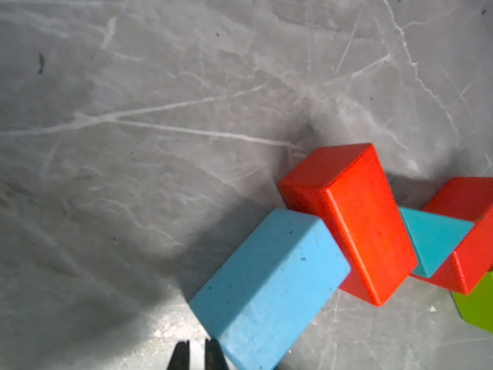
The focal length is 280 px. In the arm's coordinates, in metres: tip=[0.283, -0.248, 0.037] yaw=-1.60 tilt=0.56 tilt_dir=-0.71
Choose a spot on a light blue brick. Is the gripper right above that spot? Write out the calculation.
Light blue brick: at (260, 300)
Where the gripper would land: (185, 319)
Error right in the image ≈ 0.019 m
Error up in the image ≈ 0.017 m
Image right, in the arm's axes = (cos(yaw), sin(yaw)) = (cos(-1.60), sin(-1.60)) = (-0.029, -1.000)
Image up, in the arm's axes = (-sin(yaw), cos(yaw)) = (1.000, -0.029)
Move = error right × image right + error up × image up = 0.019 × (-0.029, -1.000) + 0.017 × (1.000, -0.029) = (0.016, -0.019) m
Goal = tip + move = (0.283, -0.248) + (0.016, -0.019) = (0.299, -0.267) m
Length of the move = √(0.016² + (-0.019)²) = 0.025 m
Lined up (within 0.02 m)? 0.025 ≥ 0.02, so no
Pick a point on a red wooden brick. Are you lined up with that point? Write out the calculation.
Red wooden brick: at (337, 188)
Where the gripper would land: (185, 319)
Error right in the image ≈ 0.049 m
Error up in the image ≈ 0.052 m
Image right, in the arm's axes = (cos(yaw), sin(yaw)) = (cos(-1.60), sin(-1.60)) = (-0.029, -1.000)
Image up, in the arm's axes = (-sin(yaw), cos(yaw)) = (1.000, -0.029)
Move = error right × image right + error up × image up = 0.049 × (-0.029, -1.000) + 0.052 × (1.000, -0.029) = (0.051, -0.051) m
Goal = tip + move = (0.283, -0.248) + (0.051, -0.051) = (0.334, -0.299) m
Length of the move = √(0.051² + (-0.051)²) = 0.072 m
Lined up (within 0.02 m)? 0.072 ≥ 0.02, so no
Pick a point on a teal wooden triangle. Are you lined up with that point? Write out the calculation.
Teal wooden triangle: at (436, 232)
Where the gripper would land: (185, 319)
Error right in the image ≈ 0.110 m
Error up in the image ≈ 0.033 m
Image right, in the arm's axes = (cos(yaw), sin(yaw)) = (cos(-1.60), sin(-1.60)) = (-0.029, -1.000)
Image up, in the arm's axes = (-sin(yaw), cos(yaw)) = (1.000, -0.029)
Move = error right × image right + error up × image up = 0.110 × (-0.029, -1.000) + 0.033 × (1.000, -0.029) = (0.030, -0.111) m
Goal = tip + move = (0.283, -0.248) + (0.030, -0.111) = (0.313, -0.359) m
Length of the move = √(0.030² + (-0.111)²) = 0.115 m
Lined up (within 0.02 m)? 0.115 ≥ 0.02, so no
